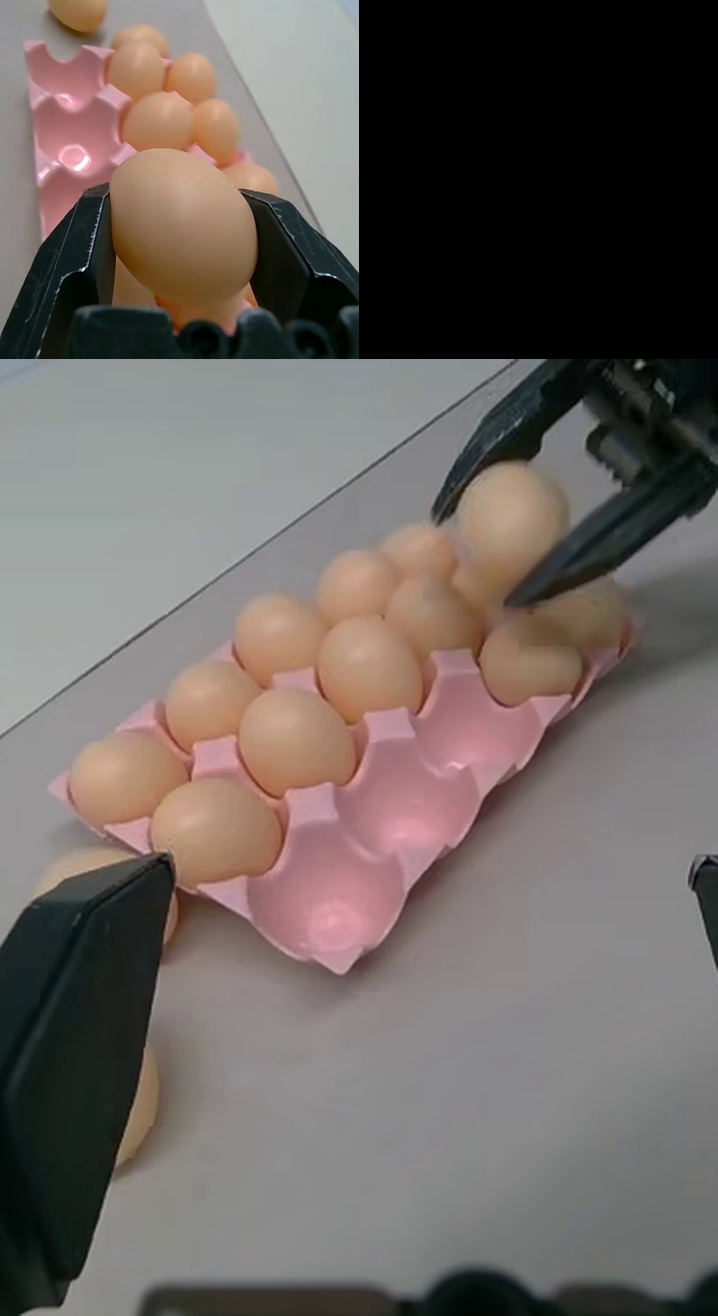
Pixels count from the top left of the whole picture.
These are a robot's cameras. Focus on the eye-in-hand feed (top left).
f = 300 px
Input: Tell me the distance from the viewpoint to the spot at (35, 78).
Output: Roughly 7.0 in.
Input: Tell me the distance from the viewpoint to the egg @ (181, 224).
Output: Roughly 2.9 in.
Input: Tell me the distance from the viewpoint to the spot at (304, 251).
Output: Roughly 2.6 in.
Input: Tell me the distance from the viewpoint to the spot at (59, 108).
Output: Roughly 6.5 in.
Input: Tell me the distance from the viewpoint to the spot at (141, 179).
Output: Roughly 3.2 in.
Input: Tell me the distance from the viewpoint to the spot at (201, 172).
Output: Roughly 3.3 in.
